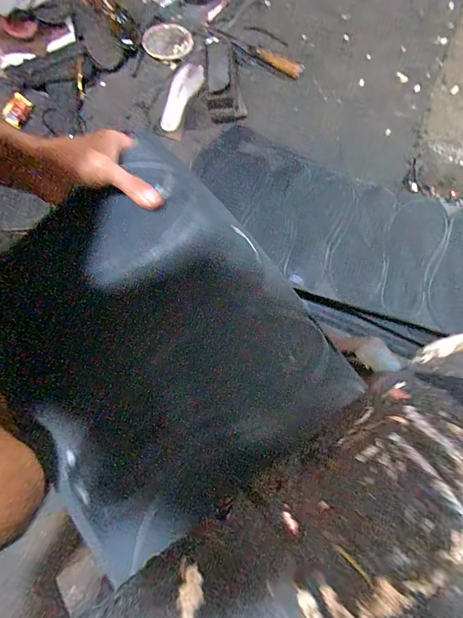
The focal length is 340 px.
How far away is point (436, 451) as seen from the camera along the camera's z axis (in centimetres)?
17.7

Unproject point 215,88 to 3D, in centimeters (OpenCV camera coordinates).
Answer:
(-4.0, -55.8, 85.8)

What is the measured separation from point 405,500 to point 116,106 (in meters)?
1.076

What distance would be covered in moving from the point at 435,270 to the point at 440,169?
38.8cm

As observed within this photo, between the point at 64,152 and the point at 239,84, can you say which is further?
the point at 239,84

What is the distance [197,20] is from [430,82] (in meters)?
0.635

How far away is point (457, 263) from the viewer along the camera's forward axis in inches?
25.37

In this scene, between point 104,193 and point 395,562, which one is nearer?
point 395,562

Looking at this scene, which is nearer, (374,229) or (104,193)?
(104,193)

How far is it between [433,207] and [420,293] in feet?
0.544

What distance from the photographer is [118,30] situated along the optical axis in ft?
2.946

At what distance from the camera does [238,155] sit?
878mm

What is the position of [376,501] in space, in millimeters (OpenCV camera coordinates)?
(73, 96, 169)

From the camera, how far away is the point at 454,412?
0.621 ft

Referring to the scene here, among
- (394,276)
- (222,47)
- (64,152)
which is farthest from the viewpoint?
(222,47)

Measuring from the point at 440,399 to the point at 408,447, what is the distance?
3.9 centimetres

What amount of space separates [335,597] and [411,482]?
63mm

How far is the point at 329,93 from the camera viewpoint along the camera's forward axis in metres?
0.873

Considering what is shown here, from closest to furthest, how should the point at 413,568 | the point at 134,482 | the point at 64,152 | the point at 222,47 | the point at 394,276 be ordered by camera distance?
the point at 413,568 < the point at 134,482 < the point at 64,152 < the point at 394,276 < the point at 222,47

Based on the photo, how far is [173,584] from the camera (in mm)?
174

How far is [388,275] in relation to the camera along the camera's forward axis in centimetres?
71.1

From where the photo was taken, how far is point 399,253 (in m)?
0.694

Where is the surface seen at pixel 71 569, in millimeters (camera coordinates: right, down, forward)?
(-160, 260, 339)
